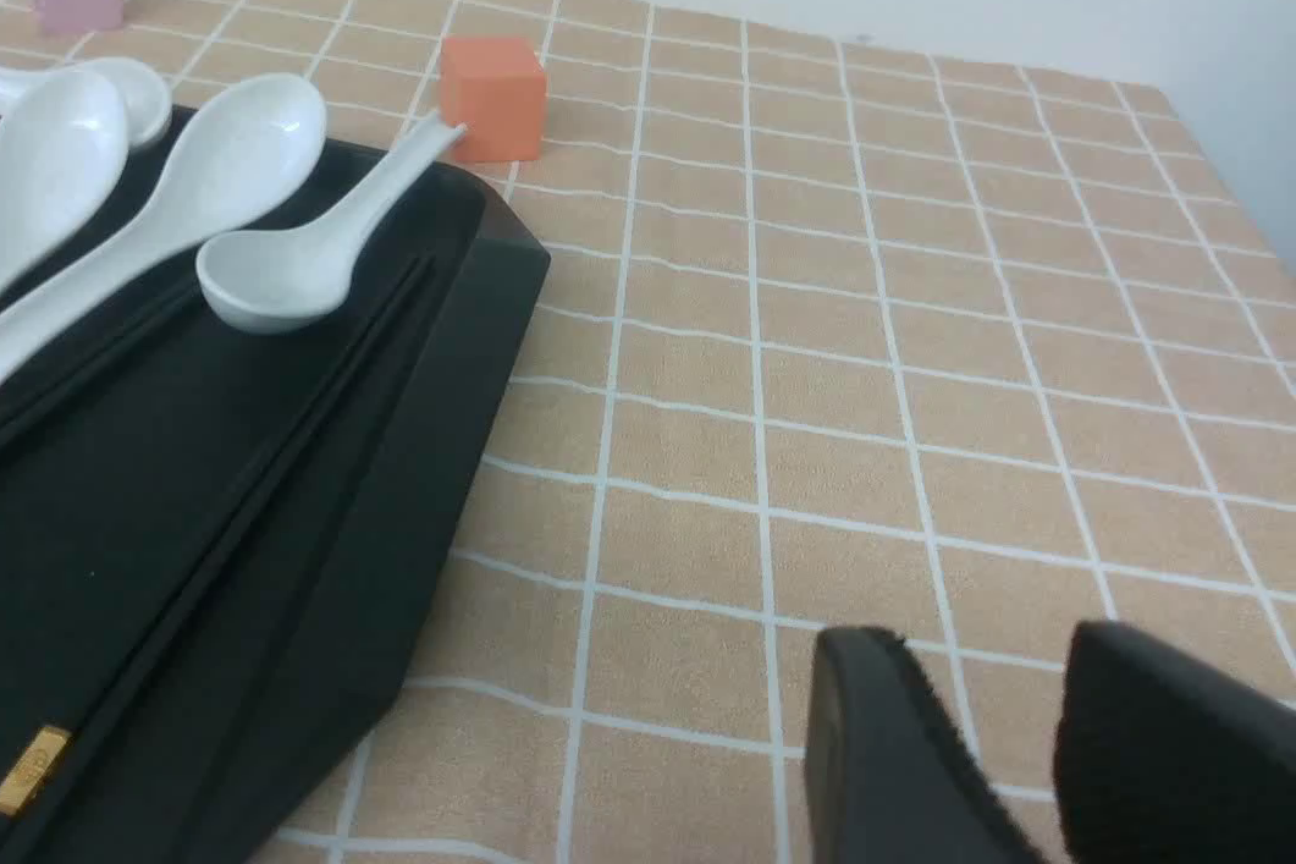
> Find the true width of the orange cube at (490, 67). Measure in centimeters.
About 4.0cm
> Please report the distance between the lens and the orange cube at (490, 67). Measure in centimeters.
About 41.6cm
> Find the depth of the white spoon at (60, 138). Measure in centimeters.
About 37.6cm
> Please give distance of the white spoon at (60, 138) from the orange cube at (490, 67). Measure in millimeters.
About 154mm
